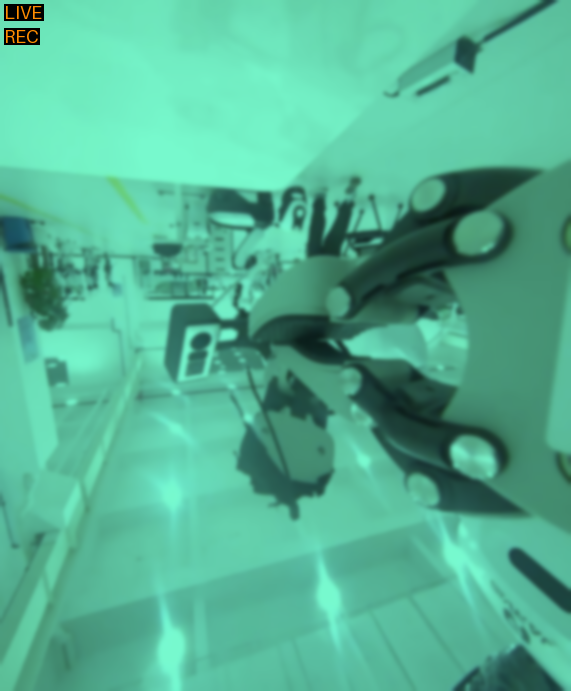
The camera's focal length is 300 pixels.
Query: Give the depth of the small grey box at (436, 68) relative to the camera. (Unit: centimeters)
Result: The depth is 115 cm.
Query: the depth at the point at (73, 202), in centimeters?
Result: Its depth is about 323 cm.
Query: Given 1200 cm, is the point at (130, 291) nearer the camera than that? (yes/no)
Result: Yes.
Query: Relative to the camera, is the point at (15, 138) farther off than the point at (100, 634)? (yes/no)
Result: No.
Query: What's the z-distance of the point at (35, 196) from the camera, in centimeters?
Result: Close to 301 cm.
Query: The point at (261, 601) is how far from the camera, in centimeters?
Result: About 382 cm from the camera.
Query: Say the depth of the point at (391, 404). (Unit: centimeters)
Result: Looks like 8 cm.
